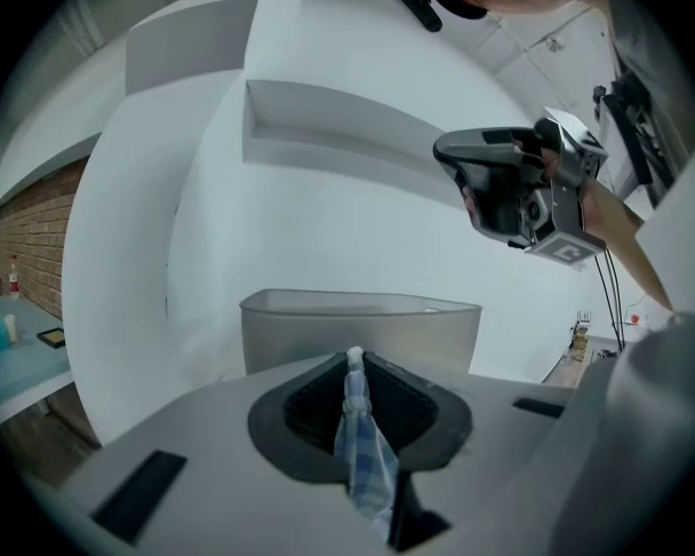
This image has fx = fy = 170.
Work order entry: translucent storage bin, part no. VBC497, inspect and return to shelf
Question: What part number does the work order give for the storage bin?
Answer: The part number given for the storage bin is VBC497.

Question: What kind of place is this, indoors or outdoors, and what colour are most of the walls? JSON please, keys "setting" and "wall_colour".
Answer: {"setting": "indoors", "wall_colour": "white"}

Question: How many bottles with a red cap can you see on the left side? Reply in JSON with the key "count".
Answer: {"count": 1}

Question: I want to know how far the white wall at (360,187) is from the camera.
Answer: 46.2 centimeters

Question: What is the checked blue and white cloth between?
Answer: The checked cloth is held between the dark jaws of the gripper at the bottom of the view.

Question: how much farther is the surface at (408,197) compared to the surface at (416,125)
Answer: 14.4 centimeters

